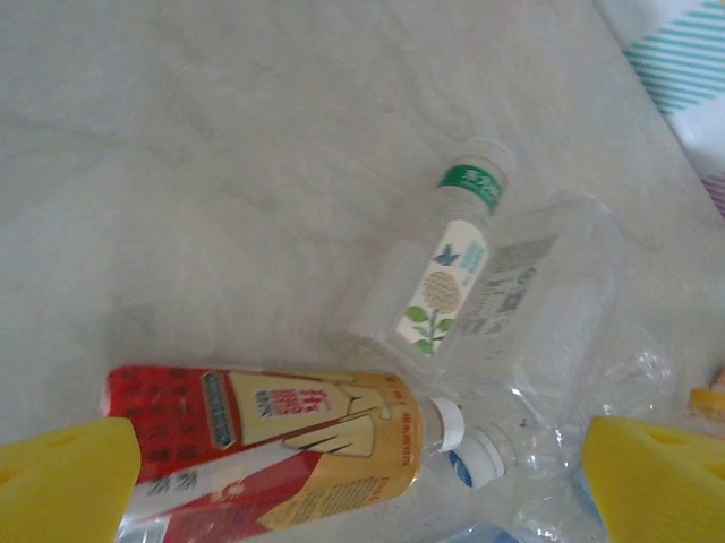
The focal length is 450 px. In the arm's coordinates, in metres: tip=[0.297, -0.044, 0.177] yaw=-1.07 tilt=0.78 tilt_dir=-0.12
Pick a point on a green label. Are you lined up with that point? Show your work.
Green label: pixel (465, 175)
Where the gripper would land if lowered straight down: (233, 395)
Offset right in the image ≈ 0.139 m
Offset up in the image ≈ 0.121 m
Image right, in the arm's axes = (cos(yaw), sin(yaw)) = (cos(-1.07), sin(-1.07)) = (0.480, -0.877)
Image up, in the arm's axes = (-sin(yaw), cos(yaw)) = (0.877, 0.480)
Move = offset right × image right + offset up × image up = 0.139 × (0.480, -0.877) + 0.121 × (0.877, 0.480) = (0.173, -0.064) m
Target = tip + move = (0.297, -0.044) + (0.173, -0.064) = (0.470, -0.108) m
Length of the move = √(0.173² + (-0.064)²) = 0.184 m
Lined up (within 0.02 m)? 0.184 ≥ 0.02, so no
